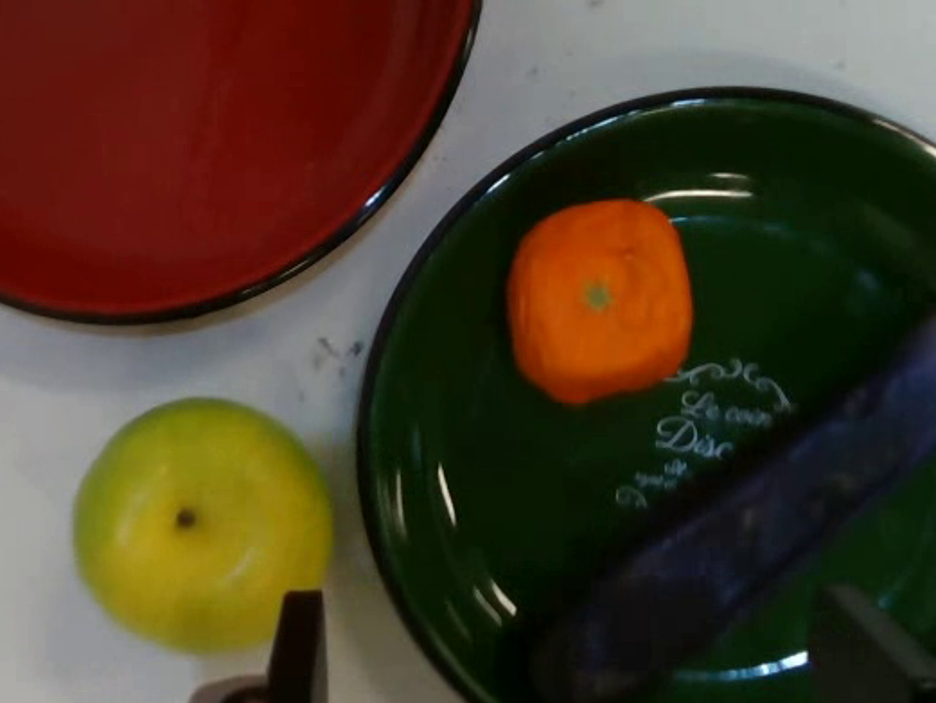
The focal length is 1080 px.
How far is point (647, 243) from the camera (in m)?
0.330
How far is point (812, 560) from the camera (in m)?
0.352
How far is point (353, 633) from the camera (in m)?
0.382
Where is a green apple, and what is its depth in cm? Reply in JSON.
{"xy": [202, 522], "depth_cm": 32.5}
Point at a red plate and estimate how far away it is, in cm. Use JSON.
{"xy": [130, 144], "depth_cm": 40.7}
